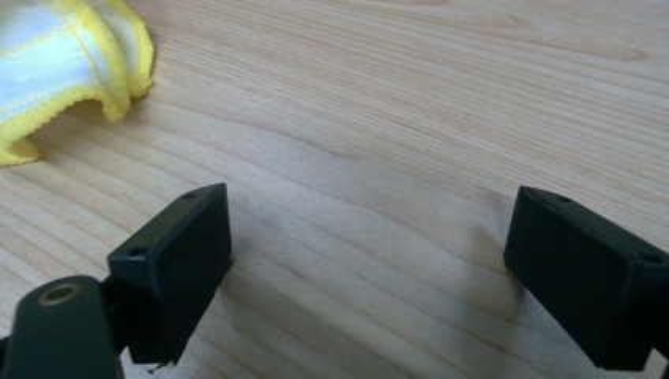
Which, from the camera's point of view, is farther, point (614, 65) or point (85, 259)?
point (614, 65)

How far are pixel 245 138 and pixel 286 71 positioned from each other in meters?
0.034

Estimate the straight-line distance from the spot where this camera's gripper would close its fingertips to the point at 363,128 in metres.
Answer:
0.030

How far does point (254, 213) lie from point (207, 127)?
3.9 cm

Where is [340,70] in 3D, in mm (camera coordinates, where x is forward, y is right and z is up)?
(135, 2, 47)

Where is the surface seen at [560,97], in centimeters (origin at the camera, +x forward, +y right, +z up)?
(12.8, 8.6, 3.5)

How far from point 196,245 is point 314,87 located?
8.1 centimetres

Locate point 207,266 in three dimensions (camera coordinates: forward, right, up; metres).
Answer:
(0.076, -0.028, -0.017)

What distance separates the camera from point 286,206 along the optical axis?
0.355 feet

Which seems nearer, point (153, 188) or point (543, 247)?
point (543, 247)

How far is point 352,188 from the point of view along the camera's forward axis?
111 mm

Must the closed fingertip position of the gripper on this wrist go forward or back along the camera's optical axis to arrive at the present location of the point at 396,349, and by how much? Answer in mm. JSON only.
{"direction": "back", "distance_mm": 23}

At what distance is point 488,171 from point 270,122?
7.7cm

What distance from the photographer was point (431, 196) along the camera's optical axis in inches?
4.31

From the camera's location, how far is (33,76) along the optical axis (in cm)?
10.8

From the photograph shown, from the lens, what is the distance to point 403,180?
0.112 m

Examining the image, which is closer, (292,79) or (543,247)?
(543,247)

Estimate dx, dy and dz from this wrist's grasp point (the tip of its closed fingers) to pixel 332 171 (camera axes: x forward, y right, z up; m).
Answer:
(0.001, -0.009, 0.012)

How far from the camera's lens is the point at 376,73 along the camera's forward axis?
0.134m

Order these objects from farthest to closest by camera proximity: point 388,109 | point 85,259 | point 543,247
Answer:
point 388,109, point 85,259, point 543,247

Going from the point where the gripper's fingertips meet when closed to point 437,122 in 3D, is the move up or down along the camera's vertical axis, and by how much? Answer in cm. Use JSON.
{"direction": "up", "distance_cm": 3.0}

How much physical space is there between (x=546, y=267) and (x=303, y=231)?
0.063 meters

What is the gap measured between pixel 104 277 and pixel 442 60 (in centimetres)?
14.0

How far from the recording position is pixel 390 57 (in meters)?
0.138

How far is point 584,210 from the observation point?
0.241 ft

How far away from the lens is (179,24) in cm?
14.8

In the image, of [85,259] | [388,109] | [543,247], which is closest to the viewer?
[543,247]
